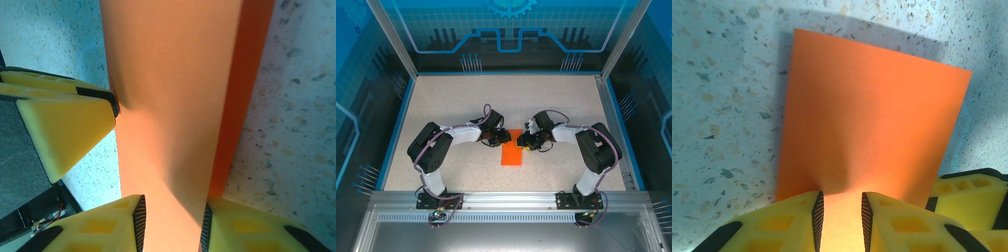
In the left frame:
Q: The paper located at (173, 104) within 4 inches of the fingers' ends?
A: yes
